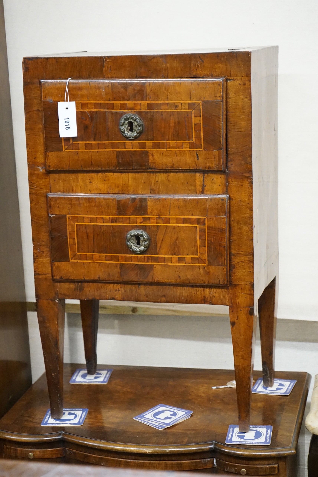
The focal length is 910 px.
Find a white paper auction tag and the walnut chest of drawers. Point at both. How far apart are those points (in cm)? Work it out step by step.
White paper auction tag: pixel (67, 119), depth: about 186.3 cm
Walnut chest of drawers: pixel (155, 192), depth: about 187.2 cm
Difference in the image plane: about 23.5 cm
Depth difference = 187.2 - 186.3 = 0.9 cm
Straight-line distance = sqrt(difference in the image plane^2 + depth difference^2) = sqrt(23.5^2 + 0.9^2) = 23.5 cm
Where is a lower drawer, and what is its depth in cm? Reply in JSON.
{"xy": [139, 238], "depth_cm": 189.6}
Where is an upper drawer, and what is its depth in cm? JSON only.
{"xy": [160, 114], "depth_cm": 182.7}
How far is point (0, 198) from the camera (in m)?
2.289
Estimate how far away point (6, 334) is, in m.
2.301
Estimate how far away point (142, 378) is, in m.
2.261
